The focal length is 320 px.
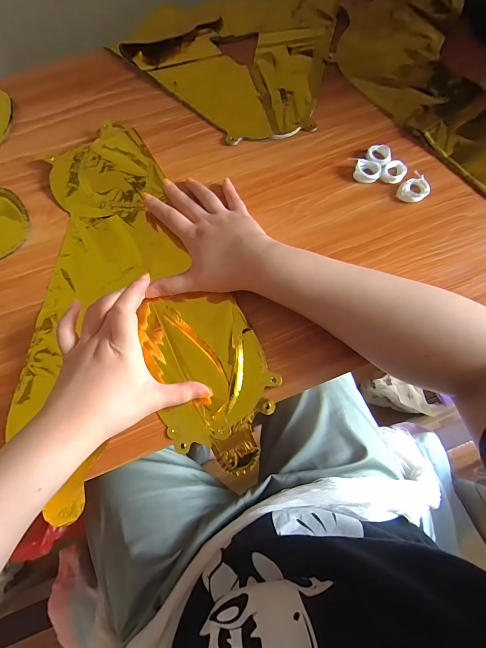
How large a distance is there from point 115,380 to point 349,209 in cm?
32.2

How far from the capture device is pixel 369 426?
522 millimetres

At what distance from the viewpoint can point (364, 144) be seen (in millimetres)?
407

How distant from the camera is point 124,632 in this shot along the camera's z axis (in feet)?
1.356

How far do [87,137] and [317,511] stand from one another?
57.8cm

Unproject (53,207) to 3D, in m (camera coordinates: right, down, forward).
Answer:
(-0.232, -0.142, 0.389)

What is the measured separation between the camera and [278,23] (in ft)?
1.516

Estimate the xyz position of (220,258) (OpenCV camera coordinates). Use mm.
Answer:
(-23, -66, 322)

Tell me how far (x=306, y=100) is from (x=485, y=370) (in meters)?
0.394

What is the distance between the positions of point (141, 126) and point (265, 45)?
217mm

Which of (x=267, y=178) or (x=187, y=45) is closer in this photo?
(x=267, y=178)

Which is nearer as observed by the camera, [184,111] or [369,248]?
[369,248]

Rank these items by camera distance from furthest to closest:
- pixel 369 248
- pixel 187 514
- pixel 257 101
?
pixel 187 514
pixel 257 101
pixel 369 248

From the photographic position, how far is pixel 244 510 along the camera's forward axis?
465mm

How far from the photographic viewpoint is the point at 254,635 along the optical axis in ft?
0.847

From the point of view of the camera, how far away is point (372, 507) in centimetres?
44.5

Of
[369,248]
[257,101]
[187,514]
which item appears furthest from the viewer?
[187,514]

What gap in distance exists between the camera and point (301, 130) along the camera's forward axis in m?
0.416

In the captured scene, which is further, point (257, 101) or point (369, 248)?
point (257, 101)

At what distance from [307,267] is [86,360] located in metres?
0.219

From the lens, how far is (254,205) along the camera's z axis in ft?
1.258

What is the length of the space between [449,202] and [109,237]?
1.340 feet

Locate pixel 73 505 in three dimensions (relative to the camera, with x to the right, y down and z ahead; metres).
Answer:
(-0.160, 0.171, 0.301)
